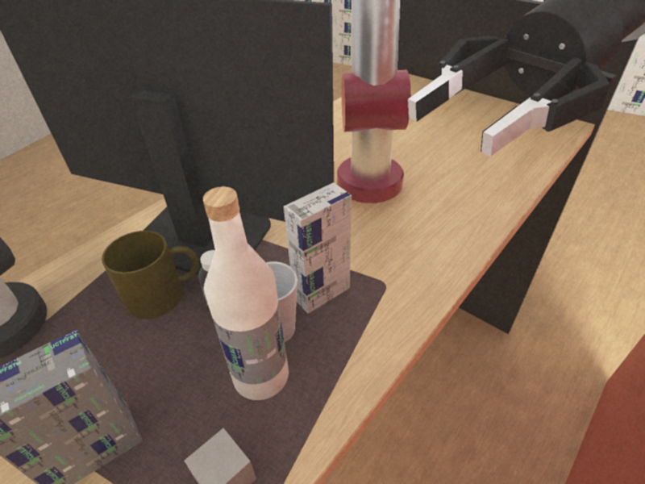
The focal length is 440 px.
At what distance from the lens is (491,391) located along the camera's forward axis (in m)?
1.488

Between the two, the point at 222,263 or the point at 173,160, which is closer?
the point at 222,263

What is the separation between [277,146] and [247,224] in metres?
0.247

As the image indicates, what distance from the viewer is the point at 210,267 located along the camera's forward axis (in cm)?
45.0

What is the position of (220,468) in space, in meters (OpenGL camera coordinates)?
(-0.108, -0.239, -0.464)

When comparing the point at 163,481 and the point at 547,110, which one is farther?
the point at 163,481

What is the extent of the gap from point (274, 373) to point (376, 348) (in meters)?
0.158

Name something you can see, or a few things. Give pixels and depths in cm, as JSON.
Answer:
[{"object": "box", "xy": [320, 244], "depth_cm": 59.9}, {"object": "cube", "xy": [220, 462], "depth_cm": 46.8}, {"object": "mug", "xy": [151, 281], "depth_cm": 63.1}, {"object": "bottle", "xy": [243, 302], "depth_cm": 44.5}]

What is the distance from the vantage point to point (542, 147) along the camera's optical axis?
3.307 ft

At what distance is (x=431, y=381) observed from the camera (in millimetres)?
1523

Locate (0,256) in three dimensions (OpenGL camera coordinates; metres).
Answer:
(-0.432, -0.019, -0.590)

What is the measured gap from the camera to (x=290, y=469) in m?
0.509

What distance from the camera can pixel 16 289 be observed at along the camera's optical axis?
0.681m

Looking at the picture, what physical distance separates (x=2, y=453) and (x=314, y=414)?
32.6 centimetres

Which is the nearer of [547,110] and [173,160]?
[547,110]

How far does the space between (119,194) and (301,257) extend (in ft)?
6.888

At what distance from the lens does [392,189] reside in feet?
2.821

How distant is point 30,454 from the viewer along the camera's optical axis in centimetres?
43.8
